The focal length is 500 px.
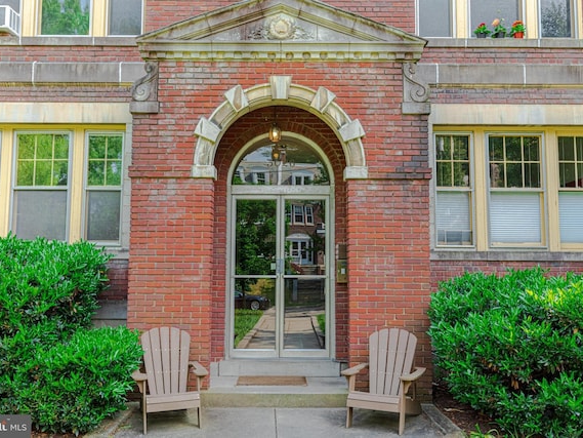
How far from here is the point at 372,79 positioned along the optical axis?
6.38 metres

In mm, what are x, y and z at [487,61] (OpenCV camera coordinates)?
(2972, -2396, 7565)

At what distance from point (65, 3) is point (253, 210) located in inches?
178

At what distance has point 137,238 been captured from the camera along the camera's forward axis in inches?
243

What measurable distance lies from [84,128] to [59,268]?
2.74 metres

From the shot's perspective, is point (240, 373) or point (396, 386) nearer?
point (396, 386)

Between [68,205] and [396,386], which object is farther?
[68,205]

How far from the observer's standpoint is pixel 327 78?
639cm

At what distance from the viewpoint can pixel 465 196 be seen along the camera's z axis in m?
7.62

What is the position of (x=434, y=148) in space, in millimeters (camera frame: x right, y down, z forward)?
(2183, -1076, 7575)

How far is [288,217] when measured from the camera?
7.46 m

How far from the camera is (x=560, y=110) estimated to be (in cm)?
744

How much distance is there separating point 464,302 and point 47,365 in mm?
4518

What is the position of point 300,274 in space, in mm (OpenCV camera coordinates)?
(137, 821, 7368)

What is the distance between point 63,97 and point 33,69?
1.98 feet

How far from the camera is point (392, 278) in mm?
6146

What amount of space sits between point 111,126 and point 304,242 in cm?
342

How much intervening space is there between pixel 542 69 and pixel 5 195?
27.2 ft

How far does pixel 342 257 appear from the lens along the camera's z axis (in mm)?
7080

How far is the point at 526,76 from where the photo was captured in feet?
24.4

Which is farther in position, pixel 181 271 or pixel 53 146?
pixel 53 146
